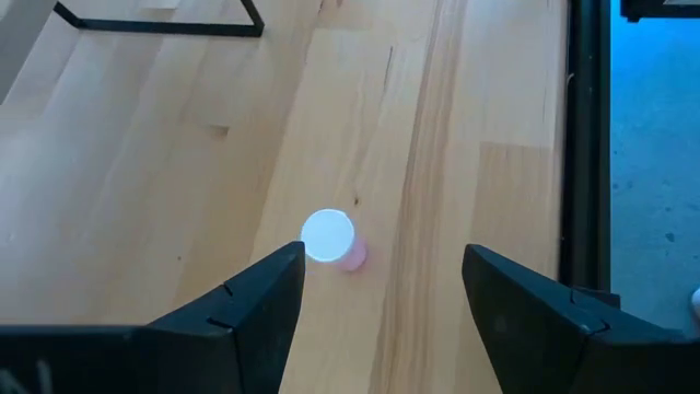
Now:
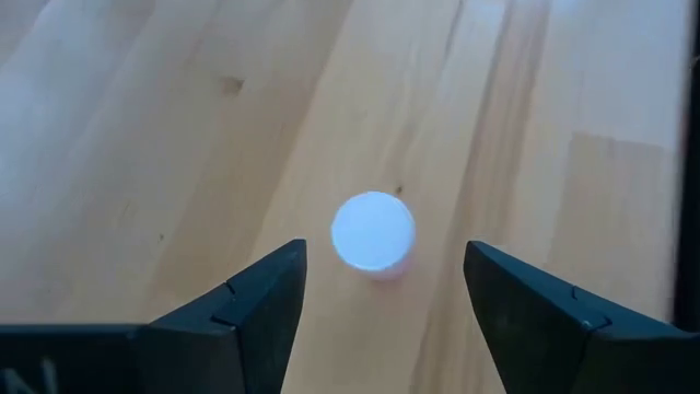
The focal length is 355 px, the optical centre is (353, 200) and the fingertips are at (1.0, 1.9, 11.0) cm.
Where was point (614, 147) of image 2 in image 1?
[510, 152]
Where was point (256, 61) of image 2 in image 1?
[236, 110]
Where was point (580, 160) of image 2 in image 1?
[487, 165]
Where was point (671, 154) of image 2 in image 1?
[551, 152]
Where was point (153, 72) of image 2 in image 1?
[155, 126]
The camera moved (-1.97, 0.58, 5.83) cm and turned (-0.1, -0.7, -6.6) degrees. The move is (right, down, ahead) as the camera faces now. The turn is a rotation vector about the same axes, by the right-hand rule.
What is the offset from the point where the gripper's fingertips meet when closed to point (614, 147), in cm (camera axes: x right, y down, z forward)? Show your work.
Same point in image 1: (510, 152)
Lens distortion: small
Without the rotation = (510, 152) rotated by (0.1, 0.7, 6.6) degrees = (520, 170)
Parallax in x = 520 - 614 = -94 px
Pixels from centre = 520 - 353 = 167 px
Depth = (focal length * move right - pixels from centre * move ahead) / parallax = (355 * (-1.97) - 167 * 5.83) / (-94) = (-699.35 - 973.61) / (-94) = -1672.96 / (-94) = 17.8 cm
Right of the camera = (x - centre x) * depth / focal length = (614 - 353) * 17.8 / 355 = 13.1 cm
Down from the camera = (y - centre y) * depth / focal length = (147 - 200) * 17.8 / 355 = -2.7 cm
Offset = (right, down, depth) - fingertips = (13.1, -2.7, 17.8) - (1.0, 1.9, 11.0) = (12.1, -4.6, 6.8) cm
Would the fingertips close on that exact spot? no
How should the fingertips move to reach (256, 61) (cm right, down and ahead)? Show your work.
Same point in image 1: (236, 110)
Lens distortion: small
Without the rotation = (236, 110) rotated by (0.1, 0.7, 6.6) degrees = (252, 97)
Parallax in y = 97 - 61 = 36 px
Pixels from centre = 97 - 200 = -103 px
Depth = (focal length * move down - pixels from centre * move ahead) / parallax = (355 * 0.58 - (-103) * 5.83) / 36 = (205.9 - (-600.49)) / 36 = 806.39 / 36 = 22.4 cm
Right of the camera = (x - centre x) * depth / focal length = (256 - 353) * 22.4 / 355 = -6.1 cm
Down from the camera = (y - centre y) * depth / focal length = (61 - 200) * 22.4 / 355 = -8.8 cm
Offset = (right, down, depth) - fingertips = (-6.1, -8.8, 22.4) - (1.0, 1.9, 11.0) = (-7.1, -10.7, 11.4) cm
Would the fingertips close on that exact spot? no
